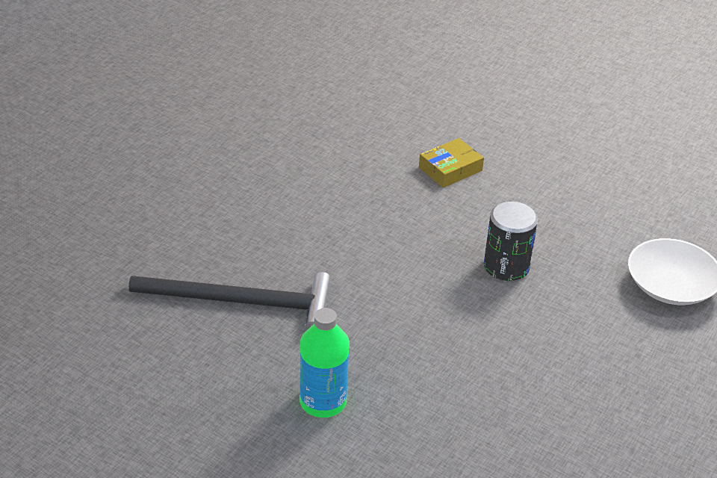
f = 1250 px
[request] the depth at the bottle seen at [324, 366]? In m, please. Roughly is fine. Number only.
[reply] 1.7
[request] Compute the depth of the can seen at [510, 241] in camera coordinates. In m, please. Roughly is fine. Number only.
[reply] 1.9
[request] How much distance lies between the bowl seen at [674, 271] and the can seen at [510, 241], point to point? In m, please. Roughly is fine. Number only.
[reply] 0.3
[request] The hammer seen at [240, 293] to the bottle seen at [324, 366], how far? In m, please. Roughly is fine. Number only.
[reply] 0.3
